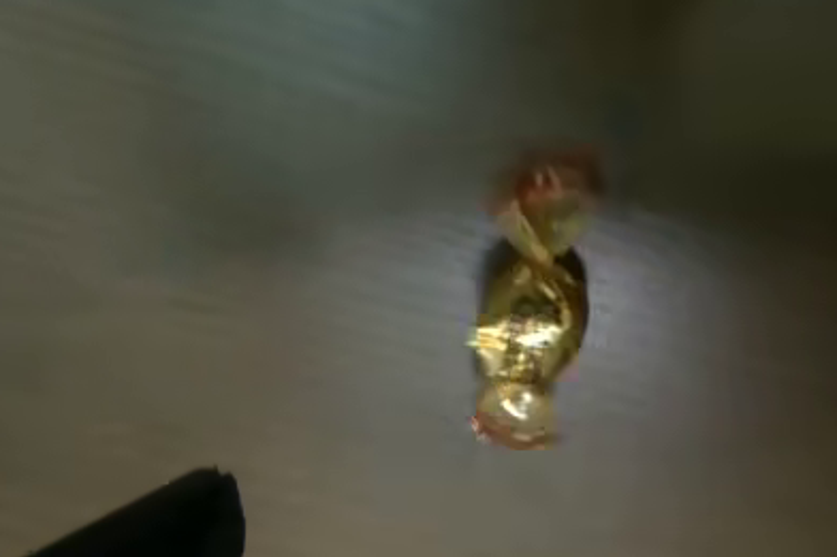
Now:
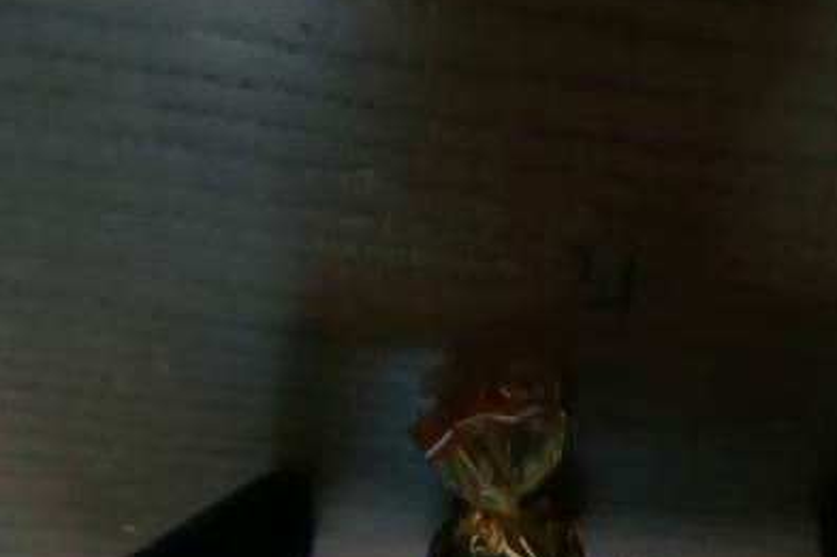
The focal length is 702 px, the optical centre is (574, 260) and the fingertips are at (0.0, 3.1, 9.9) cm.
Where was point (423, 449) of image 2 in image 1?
[493, 218]
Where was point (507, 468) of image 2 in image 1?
[551, 233]
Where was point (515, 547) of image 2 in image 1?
[548, 285]
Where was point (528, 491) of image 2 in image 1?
[560, 252]
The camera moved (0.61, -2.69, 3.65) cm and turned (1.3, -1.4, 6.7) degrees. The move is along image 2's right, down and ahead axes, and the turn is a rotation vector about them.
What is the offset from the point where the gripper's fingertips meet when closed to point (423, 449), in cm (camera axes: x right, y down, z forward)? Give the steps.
In image 1: (493, 218)
Lens distortion: small
With the camera's turn undone = (493, 218) rotated by (-1.3, 1.4, -6.7) degrees = (507, 243)
Parallax in y = 243 − 449 = -206 px
Pixels from centre = 243 − 260 = -17 px
Depth = (focal length × move down − pixels from centre × move ahead) ÷ parallax = (702 × (-2.69) − (-17) × 3.65) ÷ (-206) = (-1888.38 − (-62.05)) ÷ (-206) = -1826.33 ÷ (-206) = 8.9 cm
Right of the camera = (x − centre x) × depth ÷ focal length = (423 − 574) × 8.9 ÷ 702 = -1.9 cm
Down from the camera = (y − centre y) × depth ÷ focal length = (449 − 260) × 8.9 ÷ 702 = 2.4 cm
Offset = (right, down, depth) − fingertips = (-1.9, 2.4, 8.9) − (0.0, 3.1, 9.9) = (-1.9, -0.7, -1.0) cm
Between the fingers? maybe
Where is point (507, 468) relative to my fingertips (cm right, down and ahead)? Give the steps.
In image 1: (551, 233)
Lens distortion: small
With the camera's turn undone = (551, 233) rotated by (-1.3, 1.4, -6.7) degrees = (566, 251)
Parallax in y = 251 − 468 = -217 px
Pixels from centre = 251 − 260 = -9 px
Depth = (focal length × move down − pixels from centre × move ahead) ÷ parallax = (702 × (-2.69) − (-9) × 3.65) ÷ (-217) = (-1888.38 − (-32.85)) ÷ (-217) = -1855.53 ÷ (-217) = 8.6 cm
Right of the camera = (x − centre x) × depth ÷ focal length = (507 − 574) × 8.6 ÷ 702 = -0.8 cm
Down from the camera = (y − centre y) × depth ÷ focal length = (468 − 260) × 8.6 ÷ 702 = 2.5 cm
Offset = (right, down, depth) − fingertips = (-0.8, 2.5, 8.6) − (0.0, 3.1, 9.9) = (-0.8, -0.6, -1.3) cm
Between the fingers? maybe
